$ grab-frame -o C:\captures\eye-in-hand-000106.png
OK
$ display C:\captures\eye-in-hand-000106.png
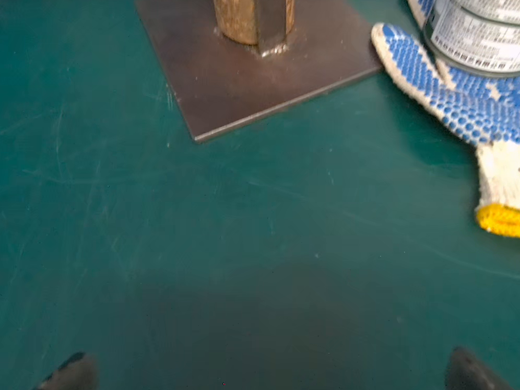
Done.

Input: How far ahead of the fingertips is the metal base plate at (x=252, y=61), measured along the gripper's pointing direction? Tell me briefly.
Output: About 0.159 m.
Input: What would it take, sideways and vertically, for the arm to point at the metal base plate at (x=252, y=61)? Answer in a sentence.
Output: Move 0.010 m to the left and 0.038 m up.
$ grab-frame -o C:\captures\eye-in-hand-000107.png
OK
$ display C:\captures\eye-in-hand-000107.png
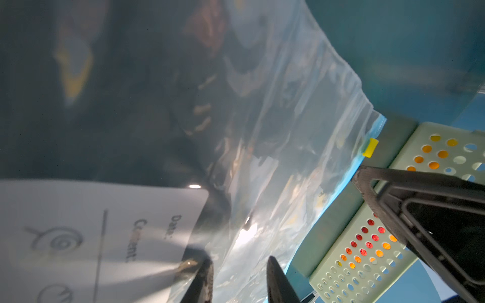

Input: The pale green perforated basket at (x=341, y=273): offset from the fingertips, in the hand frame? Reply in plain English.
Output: 0.171 m to the right, 0.191 m down and 0.113 m forward in the hand's frame.
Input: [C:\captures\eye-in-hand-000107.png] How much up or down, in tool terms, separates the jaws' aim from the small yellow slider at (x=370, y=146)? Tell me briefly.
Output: Around 0.043 m up, I think.
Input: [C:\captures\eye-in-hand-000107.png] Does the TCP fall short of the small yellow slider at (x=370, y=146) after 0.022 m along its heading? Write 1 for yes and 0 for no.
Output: 1
